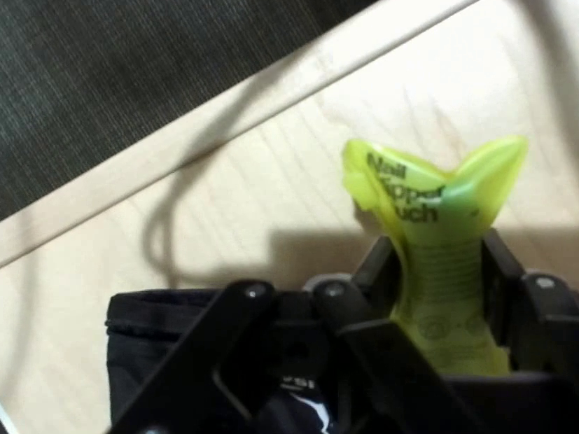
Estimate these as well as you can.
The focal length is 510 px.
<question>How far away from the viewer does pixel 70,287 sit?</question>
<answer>Close to 0.265 m.</answer>
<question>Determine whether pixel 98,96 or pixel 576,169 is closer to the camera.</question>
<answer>Pixel 576,169.</answer>
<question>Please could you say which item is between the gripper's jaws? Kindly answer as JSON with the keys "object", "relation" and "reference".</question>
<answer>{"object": "yellow-green pouch", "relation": "between", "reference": "gripper jaws"}</answer>
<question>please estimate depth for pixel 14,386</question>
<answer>Somewhere near 0.281 m.</answer>
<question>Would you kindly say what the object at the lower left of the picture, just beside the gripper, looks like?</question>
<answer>It looks like a black pouch or packet with a straight top edge.</answer>
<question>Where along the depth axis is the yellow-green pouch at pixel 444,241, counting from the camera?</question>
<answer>About 0.146 m.</answer>
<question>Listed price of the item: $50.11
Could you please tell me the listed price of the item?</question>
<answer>The listed price of the item is $50.11.</answer>
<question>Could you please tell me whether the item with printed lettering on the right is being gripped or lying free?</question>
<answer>Held in the gripper</answer>
